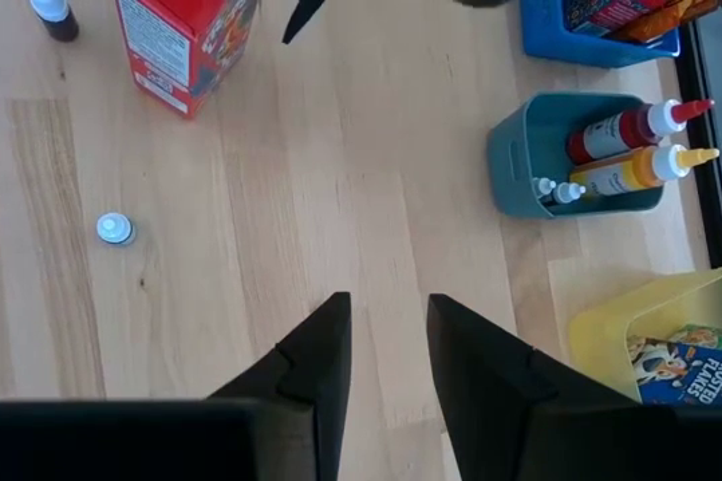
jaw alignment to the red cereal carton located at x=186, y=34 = 8.8 cm to the left, 7.4 cm up
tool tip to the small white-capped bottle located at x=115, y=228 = 20.9 cm
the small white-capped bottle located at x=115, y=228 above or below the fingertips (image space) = above
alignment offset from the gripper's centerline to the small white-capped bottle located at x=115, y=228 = 15.0 cm to the left, 2.8 cm down
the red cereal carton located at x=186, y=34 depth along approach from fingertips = 12.4 cm
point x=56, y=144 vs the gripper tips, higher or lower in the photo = higher
